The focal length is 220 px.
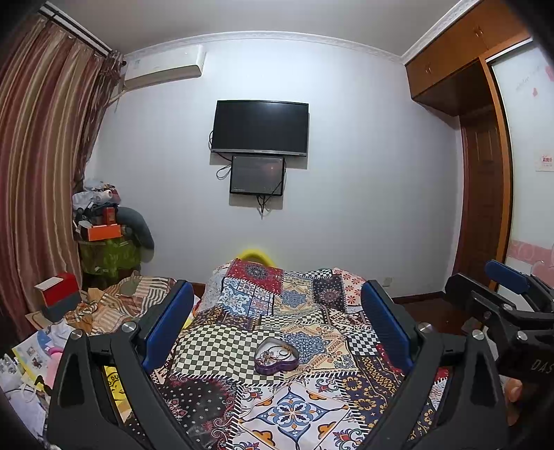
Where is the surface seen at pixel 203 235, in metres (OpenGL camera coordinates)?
(-0.596, -0.085, -1.668)

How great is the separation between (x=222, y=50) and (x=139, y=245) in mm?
1927

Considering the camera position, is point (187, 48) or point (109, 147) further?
point (109, 147)

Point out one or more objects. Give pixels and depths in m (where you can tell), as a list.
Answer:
- bed (214,350): 0.422 m
- air conditioner (162,70): 1.335 m
- purple heart-shaped jewelry box (276,357): 0.413 m
- smaller screen (257,175): 1.543 m
- wooden wardrobe (462,58)
- dark television (260,127): 1.496 m

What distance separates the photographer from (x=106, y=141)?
1517 millimetres

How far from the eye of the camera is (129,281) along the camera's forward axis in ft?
3.383

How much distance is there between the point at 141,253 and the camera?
1.659 m

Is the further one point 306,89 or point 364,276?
point 364,276

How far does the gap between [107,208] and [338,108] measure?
1.970 meters

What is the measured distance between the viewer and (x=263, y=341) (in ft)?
1.512

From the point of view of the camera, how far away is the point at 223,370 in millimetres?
367

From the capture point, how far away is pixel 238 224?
166.5 cm

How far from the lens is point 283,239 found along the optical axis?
5.547ft

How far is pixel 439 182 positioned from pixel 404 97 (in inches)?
35.58

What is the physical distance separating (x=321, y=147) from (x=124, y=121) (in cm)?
187.2

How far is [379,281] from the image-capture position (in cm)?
176.8

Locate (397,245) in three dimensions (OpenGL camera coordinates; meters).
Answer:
(1.092, -0.185, -1.720)

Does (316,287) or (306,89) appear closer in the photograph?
(316,287)
